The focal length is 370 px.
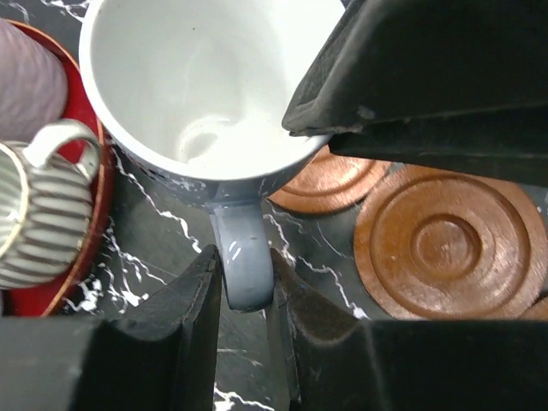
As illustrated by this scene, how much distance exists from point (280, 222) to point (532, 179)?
0.661 ft

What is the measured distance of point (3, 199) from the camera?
0.265m

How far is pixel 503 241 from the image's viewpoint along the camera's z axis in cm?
22.7

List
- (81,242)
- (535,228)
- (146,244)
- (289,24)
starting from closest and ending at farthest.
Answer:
(289,24) → (535,228) → (81,242) → (146,244)

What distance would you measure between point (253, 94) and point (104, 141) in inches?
6.83

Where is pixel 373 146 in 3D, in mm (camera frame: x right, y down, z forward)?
(22, -13, 86)

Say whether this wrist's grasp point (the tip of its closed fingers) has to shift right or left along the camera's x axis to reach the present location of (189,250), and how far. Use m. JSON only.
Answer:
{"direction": "left", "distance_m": 0.049}

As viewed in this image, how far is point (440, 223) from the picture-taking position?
23.8cm

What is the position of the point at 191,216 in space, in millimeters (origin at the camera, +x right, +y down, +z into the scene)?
(-62, 8, 272)

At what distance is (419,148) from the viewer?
0.072 metres

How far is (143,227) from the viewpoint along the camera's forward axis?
0.277 meters

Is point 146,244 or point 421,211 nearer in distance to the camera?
point 421,211

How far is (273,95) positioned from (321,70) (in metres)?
0.053

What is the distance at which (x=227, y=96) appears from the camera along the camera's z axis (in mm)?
142

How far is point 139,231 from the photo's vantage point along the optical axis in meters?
0.277

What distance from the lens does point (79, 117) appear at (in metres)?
0.299

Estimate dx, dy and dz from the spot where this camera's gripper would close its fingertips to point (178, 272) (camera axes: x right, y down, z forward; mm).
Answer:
(-57, 30, 118)

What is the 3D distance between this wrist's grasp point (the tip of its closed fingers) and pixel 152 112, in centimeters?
6.4

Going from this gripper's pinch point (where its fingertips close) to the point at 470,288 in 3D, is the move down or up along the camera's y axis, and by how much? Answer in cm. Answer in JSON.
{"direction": "down", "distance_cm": 3.0}

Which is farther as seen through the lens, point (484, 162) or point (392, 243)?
point (392, 243)

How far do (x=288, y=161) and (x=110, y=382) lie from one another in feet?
0.213

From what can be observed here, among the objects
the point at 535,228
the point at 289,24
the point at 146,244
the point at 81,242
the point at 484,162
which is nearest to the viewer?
the point at 484,162

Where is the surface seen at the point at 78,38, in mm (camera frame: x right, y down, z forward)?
(-175, -150, 319)

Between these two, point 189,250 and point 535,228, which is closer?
point 535,228

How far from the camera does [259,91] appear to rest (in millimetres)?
140

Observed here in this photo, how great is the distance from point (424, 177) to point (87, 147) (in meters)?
0.230

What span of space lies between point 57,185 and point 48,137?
3.0 cm
